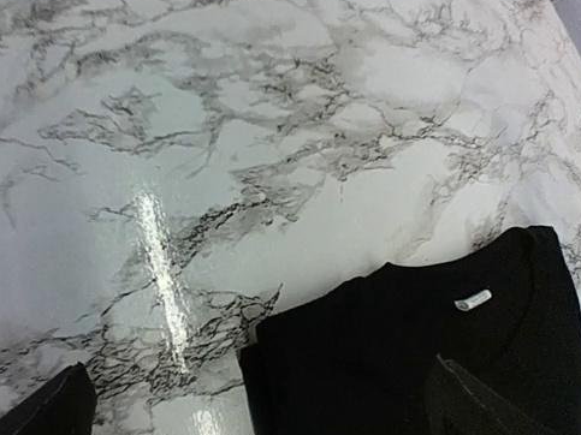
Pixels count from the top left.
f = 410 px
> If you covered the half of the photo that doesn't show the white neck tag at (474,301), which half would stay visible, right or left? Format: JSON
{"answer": "right"}
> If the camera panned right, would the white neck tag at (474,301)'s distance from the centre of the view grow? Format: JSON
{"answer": "no"}
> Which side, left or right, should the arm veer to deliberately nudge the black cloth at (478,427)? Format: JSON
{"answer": "right"}
